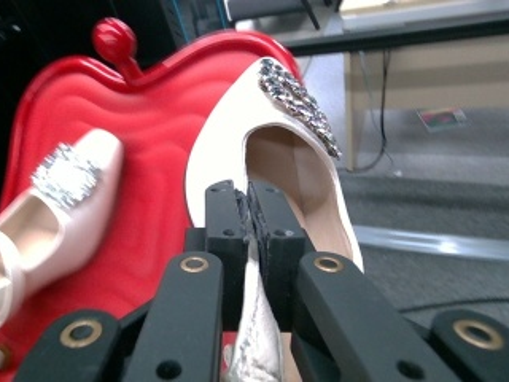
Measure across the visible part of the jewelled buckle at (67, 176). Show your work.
Real size ≈ 3.7 cm
Edges: (49, 199), (82, 158)
Apparent size = √((82 - 49)² + (199 - 158)²) = 53 px
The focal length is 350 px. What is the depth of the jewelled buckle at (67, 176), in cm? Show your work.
Depth = focal length · real size / apparent size = 350 · 3.7 / 53 = 24.4 cm
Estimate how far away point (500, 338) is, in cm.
5.3
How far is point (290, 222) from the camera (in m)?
0.086
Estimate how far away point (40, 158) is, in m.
0.329
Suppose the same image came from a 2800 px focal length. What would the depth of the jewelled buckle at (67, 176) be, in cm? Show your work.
Depth = focal length · real size / apparent size = 2800 · 3.7 / 53 = 195.5 cm
